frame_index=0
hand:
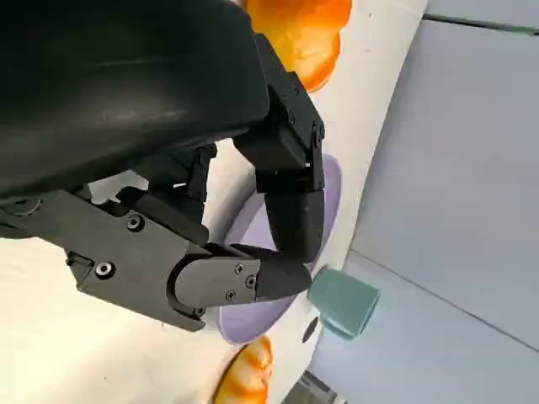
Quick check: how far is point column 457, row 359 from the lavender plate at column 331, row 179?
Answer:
429 mm.
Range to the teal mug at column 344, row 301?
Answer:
504 mm.
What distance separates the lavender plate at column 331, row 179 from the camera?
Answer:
363 mm.
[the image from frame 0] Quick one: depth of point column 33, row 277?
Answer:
152 mm.
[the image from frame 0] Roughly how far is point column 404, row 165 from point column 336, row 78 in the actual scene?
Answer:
253 mm.
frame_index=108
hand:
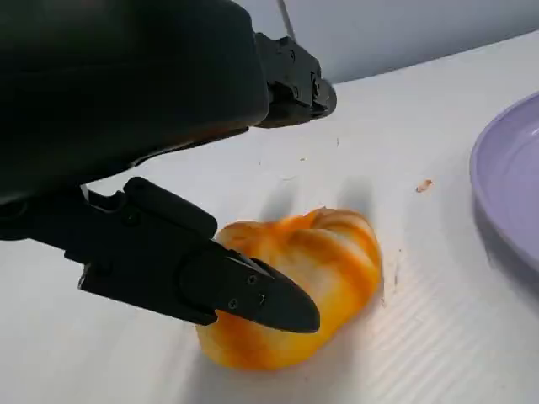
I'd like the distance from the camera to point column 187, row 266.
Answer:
89 mm.
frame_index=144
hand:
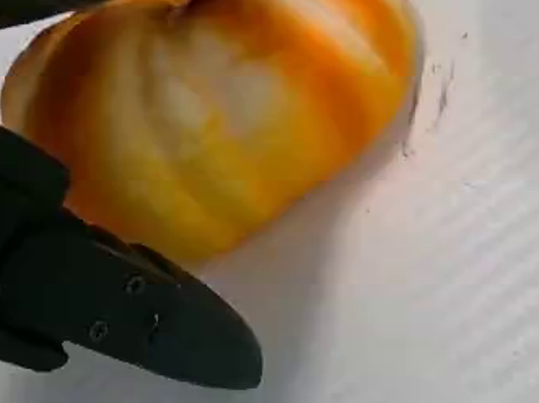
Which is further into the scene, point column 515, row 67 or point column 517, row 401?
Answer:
Point column 515, row 67.
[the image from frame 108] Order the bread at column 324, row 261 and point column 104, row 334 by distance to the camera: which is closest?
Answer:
The bread at column 324, row 261.
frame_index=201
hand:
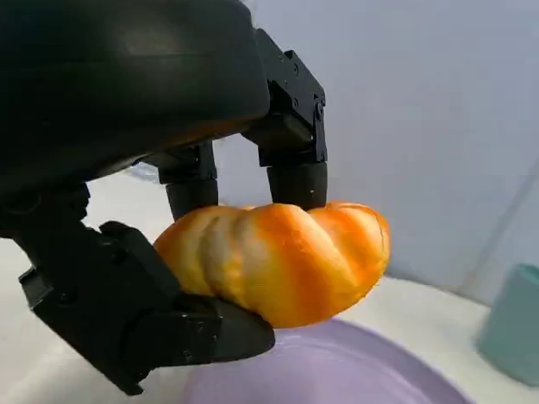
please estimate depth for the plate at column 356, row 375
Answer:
248 mm.
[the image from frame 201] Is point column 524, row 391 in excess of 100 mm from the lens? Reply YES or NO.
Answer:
YES.
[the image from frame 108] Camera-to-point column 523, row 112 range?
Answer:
205 mm.
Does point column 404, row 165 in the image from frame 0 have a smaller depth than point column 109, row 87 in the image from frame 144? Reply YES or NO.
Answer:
NO.
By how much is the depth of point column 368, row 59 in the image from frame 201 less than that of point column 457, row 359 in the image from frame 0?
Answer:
183 mm.
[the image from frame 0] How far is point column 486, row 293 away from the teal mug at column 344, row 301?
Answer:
213 mm.
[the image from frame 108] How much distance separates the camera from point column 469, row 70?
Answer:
333 mm.
